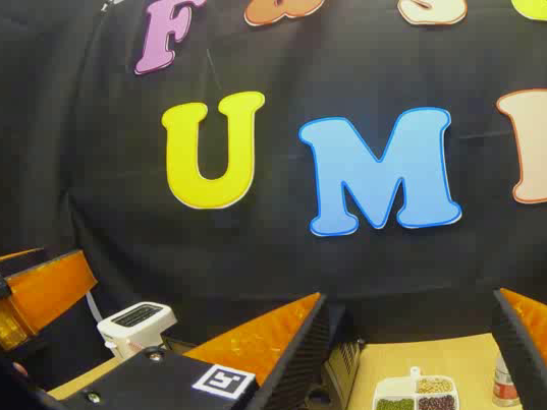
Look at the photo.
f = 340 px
- What's the distance to the spot at (x=179, y=287) from the camera position? Report lengths in metres.
- 0.881 m
- What depth does the camera see the spot at (x=336, y=217) at? Report lengths in metres.
- 0.694 m
- Tell me how far into the scene the spot at (x=252, y=290) sits, measured from the camera. Report lengths in metres.
- 0.796 m
- I want to know how far the spot at (x=441, y=131) is from the camera. Report lengths in metres.
- 0.591 m
- Between the spot at (x=465, y=189) and the spot at (x=352, y=260), which is at greater depth?
- The spot at (x=352, y=260)
- How much distance separates the camera from the spot at (x=252, y=147)? Report lengths in metres.
- 0.750 m
- Say how far the spot at (x=252, y=290) is from the spot at (x=465, y=189). Report lengths in metres.
- 0.571 m
